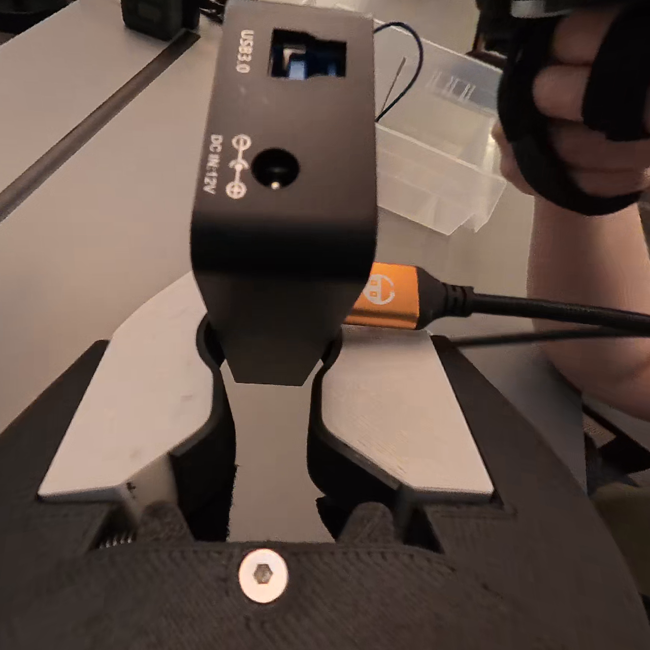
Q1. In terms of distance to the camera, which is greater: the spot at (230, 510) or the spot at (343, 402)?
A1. The spot at (230, 510) lies farther out.

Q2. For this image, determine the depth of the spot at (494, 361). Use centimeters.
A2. That's 43.5 cm.

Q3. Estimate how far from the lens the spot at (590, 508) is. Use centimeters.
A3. The spot at (590, 508) sits about 6.9 cm away.

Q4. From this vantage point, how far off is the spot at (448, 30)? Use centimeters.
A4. That's 81.6 cm.

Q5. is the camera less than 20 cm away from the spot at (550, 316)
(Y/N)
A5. Y

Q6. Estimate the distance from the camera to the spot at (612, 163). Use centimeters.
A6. I'd estimate 18.3 cm.

